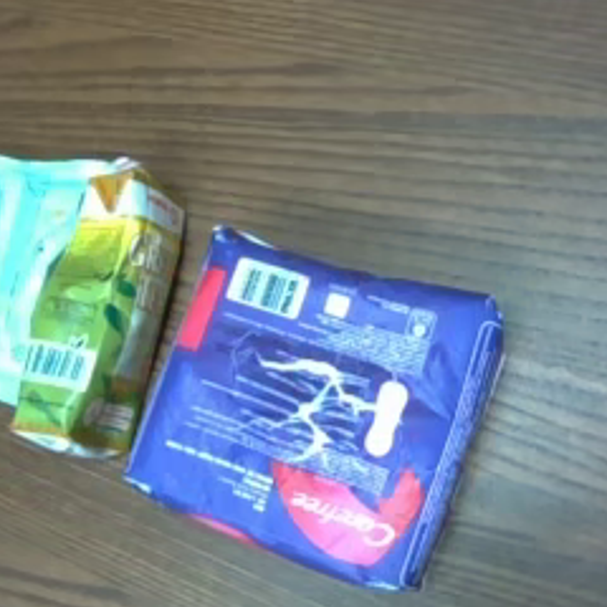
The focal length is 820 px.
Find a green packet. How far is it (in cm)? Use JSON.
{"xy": [107, 284], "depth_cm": 37.8}
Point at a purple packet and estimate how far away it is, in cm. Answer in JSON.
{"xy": [332, 362], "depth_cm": 32.8}
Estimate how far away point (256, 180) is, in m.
0.42
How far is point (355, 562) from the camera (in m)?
0.31
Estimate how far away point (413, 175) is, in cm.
39.3
